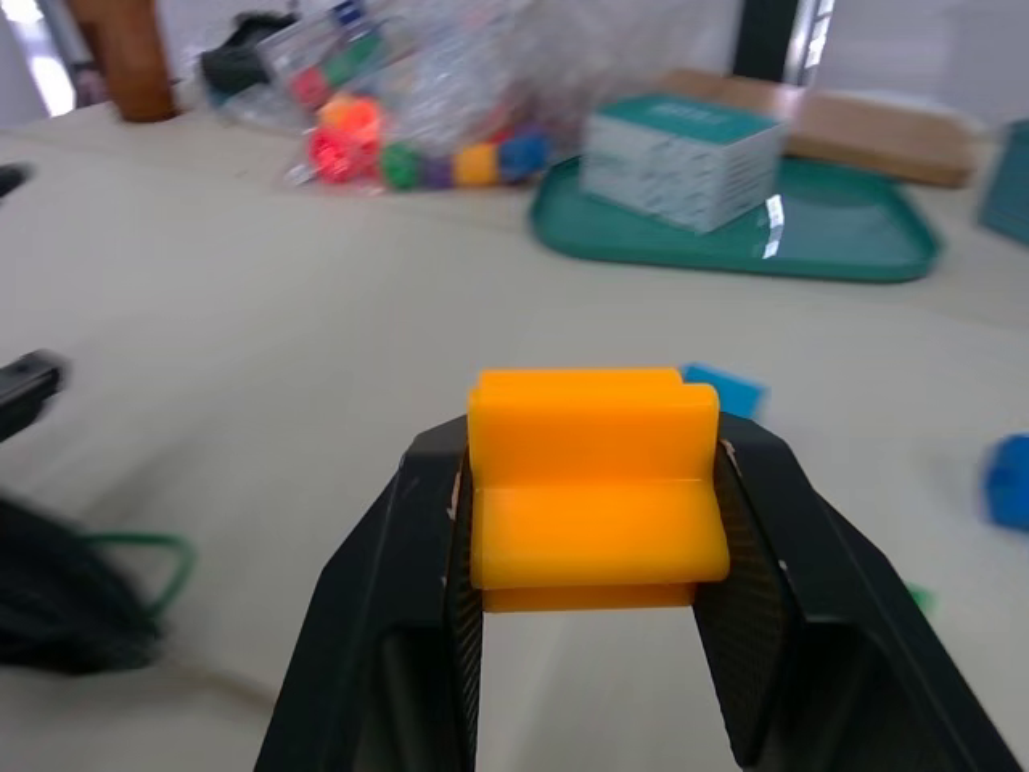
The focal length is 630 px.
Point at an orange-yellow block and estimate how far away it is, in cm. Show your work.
Pixel: (590, 459)
Edge pixels: (595, 370), (600, 606)
Span in the image = √((600 - 595)² + (606 - 370)²) = 236 px
Real span ≈ 2.9 cm
Depth = focal length × real span / span in the image = 630 × 2.9 / 236 = 7.7 cm
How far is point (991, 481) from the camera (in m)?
0.223
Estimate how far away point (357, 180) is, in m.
0.481
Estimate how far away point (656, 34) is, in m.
0.470
